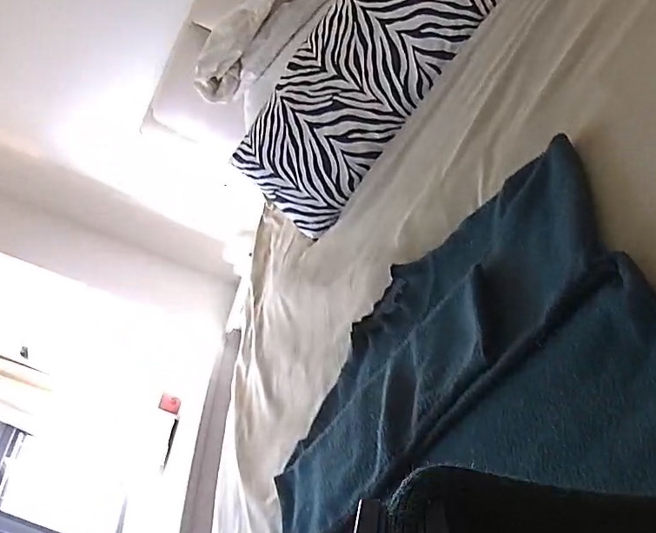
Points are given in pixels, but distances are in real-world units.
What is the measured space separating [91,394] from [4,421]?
0.50 metres

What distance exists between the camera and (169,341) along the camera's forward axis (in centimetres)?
235.6

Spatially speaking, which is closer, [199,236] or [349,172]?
[349,172]

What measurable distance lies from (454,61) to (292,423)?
0.61 metres

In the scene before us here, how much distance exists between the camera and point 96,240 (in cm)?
237.4

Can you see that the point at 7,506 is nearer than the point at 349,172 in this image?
No

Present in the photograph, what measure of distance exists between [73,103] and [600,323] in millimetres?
2334

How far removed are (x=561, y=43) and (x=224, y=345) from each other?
1948mm

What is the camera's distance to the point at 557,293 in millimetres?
340

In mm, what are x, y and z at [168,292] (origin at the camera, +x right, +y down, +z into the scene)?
(-719, 93, 2372)

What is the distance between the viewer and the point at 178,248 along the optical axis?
2.46m

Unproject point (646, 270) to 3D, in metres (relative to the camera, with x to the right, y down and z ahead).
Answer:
(0.188, -0.005, 0.284)

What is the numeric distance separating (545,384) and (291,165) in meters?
0.84

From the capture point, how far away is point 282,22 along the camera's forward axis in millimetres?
1084

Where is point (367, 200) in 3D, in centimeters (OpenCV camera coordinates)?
(6.2, -10.9, 89.4)

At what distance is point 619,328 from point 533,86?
325mm

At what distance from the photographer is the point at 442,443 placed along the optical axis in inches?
15.73

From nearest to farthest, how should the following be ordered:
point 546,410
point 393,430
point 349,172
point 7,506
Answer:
point 546,410 < point 393,430 < point 349,172 < point 7,506

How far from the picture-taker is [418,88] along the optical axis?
0.88 metres

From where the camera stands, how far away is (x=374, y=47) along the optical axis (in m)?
0.91

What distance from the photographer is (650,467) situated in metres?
0.22

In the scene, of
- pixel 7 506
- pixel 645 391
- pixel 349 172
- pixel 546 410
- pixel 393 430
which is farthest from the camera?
pixel 7 506

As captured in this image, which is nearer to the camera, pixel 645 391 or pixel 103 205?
pixel 645 391
